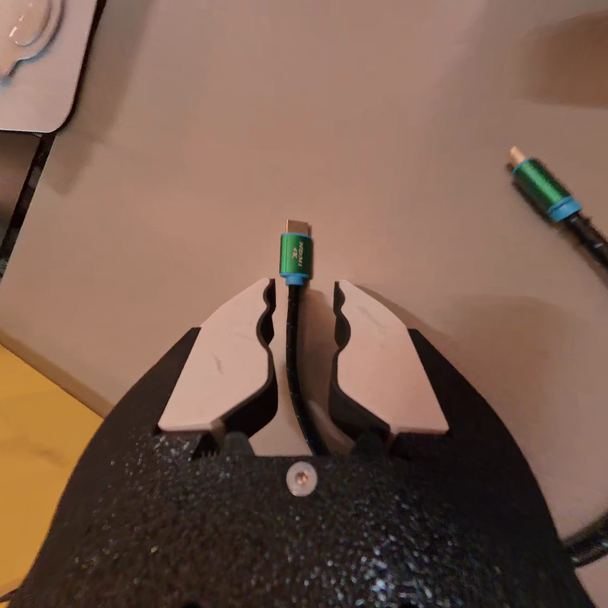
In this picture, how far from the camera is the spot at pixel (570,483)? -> 4.8 inches.
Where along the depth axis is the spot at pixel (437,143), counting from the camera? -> 5.8 inches.
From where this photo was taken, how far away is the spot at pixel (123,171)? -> 8.7 inches.
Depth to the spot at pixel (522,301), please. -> 5.2 inches.
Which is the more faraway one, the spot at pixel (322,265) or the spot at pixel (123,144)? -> The spot at pixel (123,144).
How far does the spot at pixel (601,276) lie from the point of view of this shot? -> 4.8 inches.
